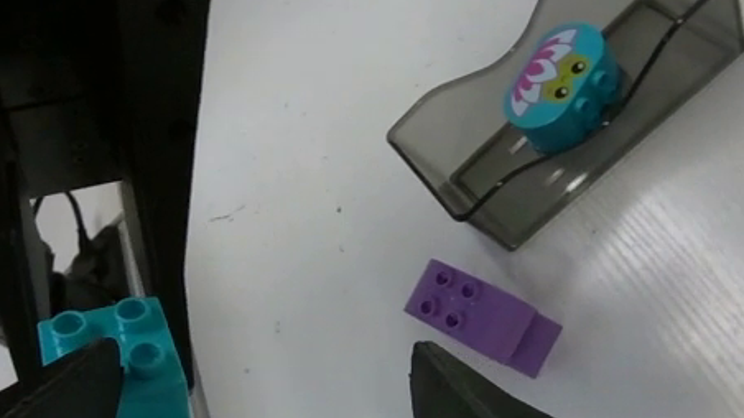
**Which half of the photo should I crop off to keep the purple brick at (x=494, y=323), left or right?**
left

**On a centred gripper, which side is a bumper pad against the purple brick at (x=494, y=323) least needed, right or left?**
left

